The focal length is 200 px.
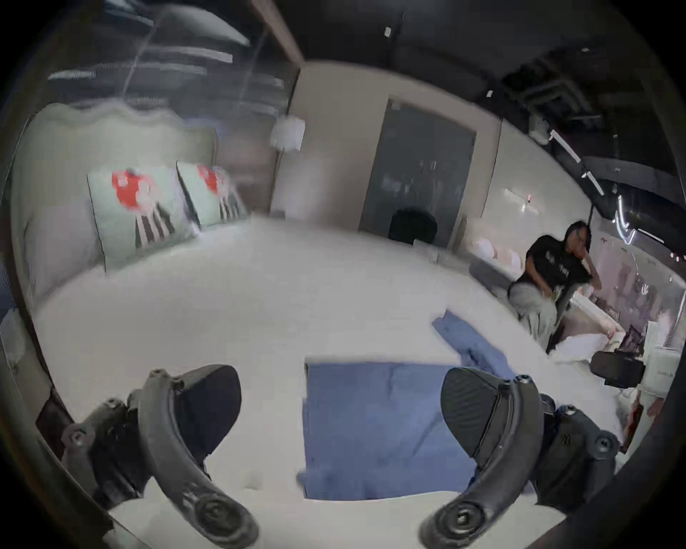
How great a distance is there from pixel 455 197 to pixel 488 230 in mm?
743

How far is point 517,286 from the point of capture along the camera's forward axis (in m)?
1.01

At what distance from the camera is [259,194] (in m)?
2.39

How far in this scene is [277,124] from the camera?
1.74 meters

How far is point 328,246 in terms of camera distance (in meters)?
0.97

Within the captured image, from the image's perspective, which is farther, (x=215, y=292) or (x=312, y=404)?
(x=215, y=292)

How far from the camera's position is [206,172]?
86.4 cm

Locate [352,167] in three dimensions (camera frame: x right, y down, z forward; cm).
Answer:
(12.0, -150.9, 261.4)

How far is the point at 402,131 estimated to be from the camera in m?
2.37

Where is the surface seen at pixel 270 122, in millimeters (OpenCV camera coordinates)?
(-933, -1930, 2006)

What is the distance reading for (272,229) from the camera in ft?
3.48

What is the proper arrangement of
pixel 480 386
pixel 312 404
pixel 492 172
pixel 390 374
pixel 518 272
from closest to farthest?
pixel 480 386 < pixel 312 404 < pixel 390 374 < pixel 518 272 < pixel 492 172

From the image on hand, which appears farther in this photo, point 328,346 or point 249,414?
point 328,346

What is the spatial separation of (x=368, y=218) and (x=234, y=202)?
2.17 metres

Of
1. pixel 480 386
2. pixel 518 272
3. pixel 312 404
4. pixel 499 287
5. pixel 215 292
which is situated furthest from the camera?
pixel 518 272

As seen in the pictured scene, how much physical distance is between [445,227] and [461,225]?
26.3cm

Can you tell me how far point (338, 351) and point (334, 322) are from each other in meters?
0.09

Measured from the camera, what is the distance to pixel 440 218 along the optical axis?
2834 millimetres

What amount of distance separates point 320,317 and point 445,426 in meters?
0.34

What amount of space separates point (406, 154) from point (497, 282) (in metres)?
2.10

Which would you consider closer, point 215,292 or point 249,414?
point 249,414

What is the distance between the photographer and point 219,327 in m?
0.34

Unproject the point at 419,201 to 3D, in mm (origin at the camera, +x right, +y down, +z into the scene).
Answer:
(1136, -1085, 2763)
